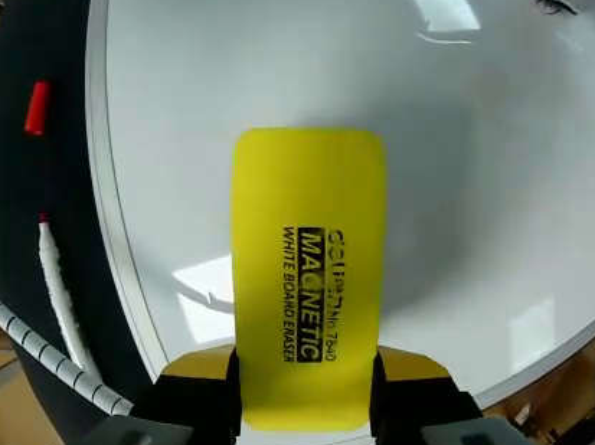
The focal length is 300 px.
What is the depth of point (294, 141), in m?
0.09
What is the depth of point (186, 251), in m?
0.15
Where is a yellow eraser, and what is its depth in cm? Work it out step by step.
Pixel: (309, 186)
Edges: (234, 279), (381, 279)
Size in pixels = 381 - 234 = 147 px
Physical size ~ 4.3 cm
Depth = focal length * physical size / size in pixels = 300 * 4.3 / 147 = 8.8 cm
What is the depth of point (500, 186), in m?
0.15
